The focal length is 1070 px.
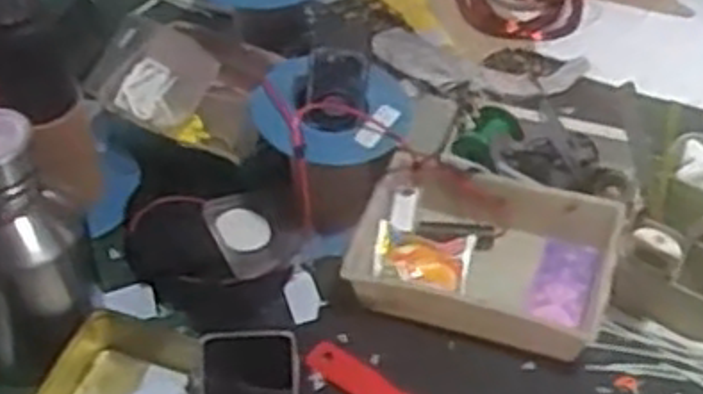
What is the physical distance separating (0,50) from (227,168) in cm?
26.3

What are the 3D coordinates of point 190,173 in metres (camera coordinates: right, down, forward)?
(-0.175, -0.026, 1.182)

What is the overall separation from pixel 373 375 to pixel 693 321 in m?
0.307

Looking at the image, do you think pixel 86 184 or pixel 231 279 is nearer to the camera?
pixel 231 279

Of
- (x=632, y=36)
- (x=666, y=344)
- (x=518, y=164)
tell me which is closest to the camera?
(x=666, y=344)

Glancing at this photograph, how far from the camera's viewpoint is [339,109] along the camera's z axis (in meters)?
1.040

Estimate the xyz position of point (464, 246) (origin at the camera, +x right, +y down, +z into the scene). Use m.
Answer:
(0.112, 0.049, 1.060)

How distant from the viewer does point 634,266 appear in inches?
39.96

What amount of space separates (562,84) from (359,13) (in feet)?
0.876

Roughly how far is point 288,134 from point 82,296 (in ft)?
0.808

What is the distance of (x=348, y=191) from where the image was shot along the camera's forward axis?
1078 mm

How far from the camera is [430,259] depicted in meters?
1.050

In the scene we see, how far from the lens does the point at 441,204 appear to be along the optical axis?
1114 millimetres

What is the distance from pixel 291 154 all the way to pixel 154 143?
225 millimetres

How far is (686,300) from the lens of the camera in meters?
1.004

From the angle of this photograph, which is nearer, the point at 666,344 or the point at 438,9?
the point at 666,344

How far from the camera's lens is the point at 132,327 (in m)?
0.981

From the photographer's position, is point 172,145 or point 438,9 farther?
point 438,9

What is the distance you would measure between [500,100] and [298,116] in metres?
0.290

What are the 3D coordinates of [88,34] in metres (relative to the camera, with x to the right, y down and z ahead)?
(-0.327, -0.202, 1.354)

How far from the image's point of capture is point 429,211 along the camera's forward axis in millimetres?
1116

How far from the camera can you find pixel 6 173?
87.2 centimetres

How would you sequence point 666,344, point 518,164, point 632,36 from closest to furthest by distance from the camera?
1. point 666,344
2. point 518,164
3. point 632,36
